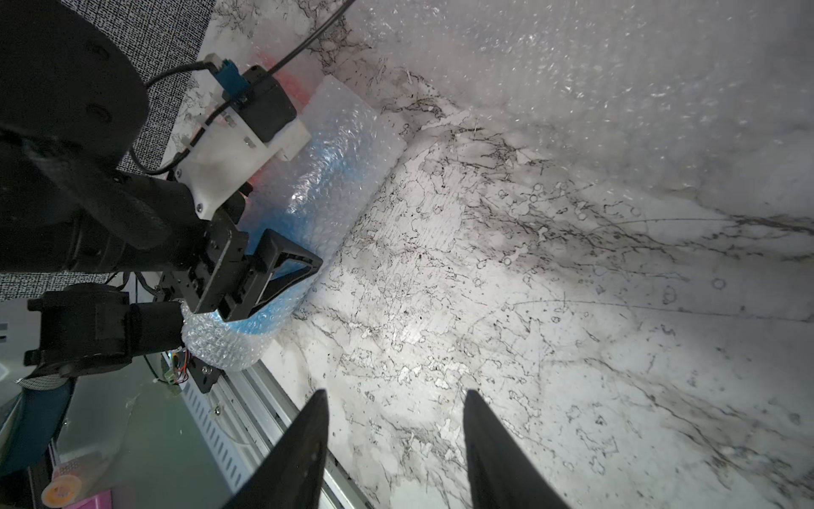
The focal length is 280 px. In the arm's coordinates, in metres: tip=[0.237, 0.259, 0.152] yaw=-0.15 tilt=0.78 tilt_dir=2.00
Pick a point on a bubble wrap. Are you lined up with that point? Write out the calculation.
Bubble wrap: at (312, 195)
Going straight down, the gripper lands at: (486, 349)
Gap right in the image: about -0.125 m
Gap up in the image: about 0.114 m
Image right, in the arm's axes = (cos(yaw), sin(yaw)) = (cos(-0.15), sin(-0.15)) = (0.989, -0.149)
Image up, in the arm's axes = (-sin(yaw), cos(yaw)) = (0.149, 0.989)
Move = gap right * image right + gap up * image up = -0.125 * (0.989, -0.149) + 0.114 * (0.149, 0.989) = (-0.107, 0.131) m
Target = tip + move = (0.237, 0.259) + (-0.107, 0.131) = (0.130, 0.390) m
Distance to move = sqrt((-0.107)^2 + 0.131^2) = 0.169 m
Lined up (within 0.02 m)? 0.169 >= 0.02, so no
